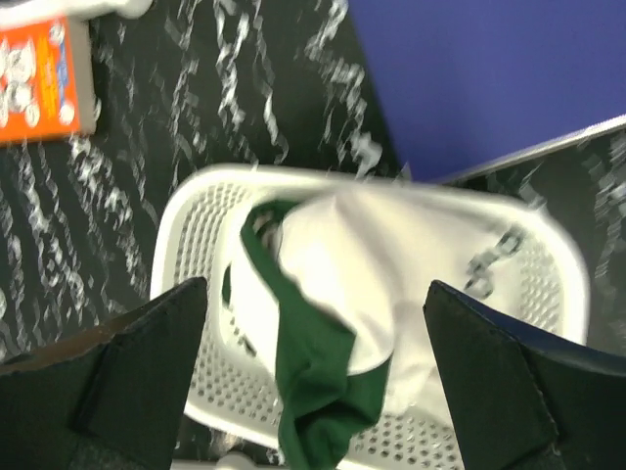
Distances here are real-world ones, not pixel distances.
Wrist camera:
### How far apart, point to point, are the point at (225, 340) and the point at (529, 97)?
The actual distance between the point at (225, 340) and the point at (529, 97) is close to 39 centimeters.

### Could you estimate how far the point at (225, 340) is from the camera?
The image puts the point at (225, 340) at a depth of 44 centimeters.

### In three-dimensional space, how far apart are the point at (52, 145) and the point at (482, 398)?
The vector from the point at (52, 145) to the point at (482, 398) has a length of 58 centimeters.

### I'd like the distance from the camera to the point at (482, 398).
The z-distance from the camera to the point at (482, 398) is 10 centimeters.

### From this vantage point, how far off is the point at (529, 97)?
The distance from the camera to the point at (529, 97) comes out to 31 centimeters.

